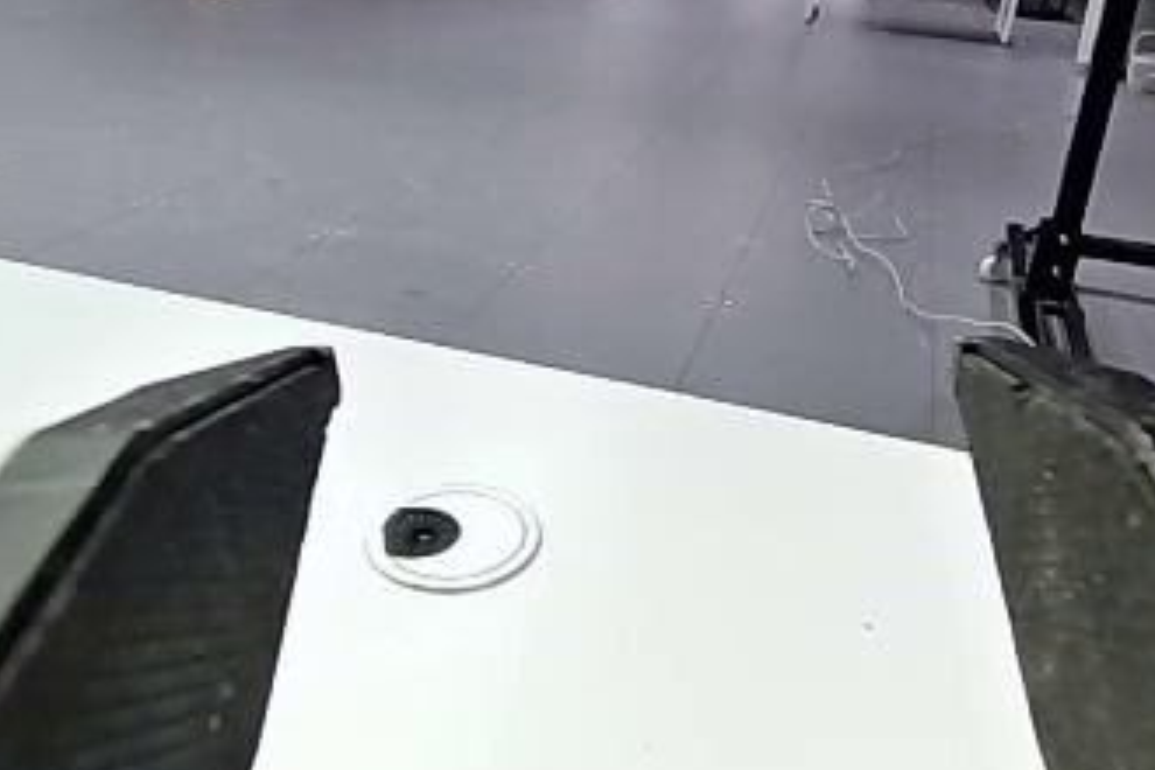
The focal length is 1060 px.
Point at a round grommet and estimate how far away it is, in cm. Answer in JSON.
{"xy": [460, 540], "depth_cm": 37.1}
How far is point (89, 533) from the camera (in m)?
0.06
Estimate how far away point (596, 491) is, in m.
0.40
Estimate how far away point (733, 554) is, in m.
0.38
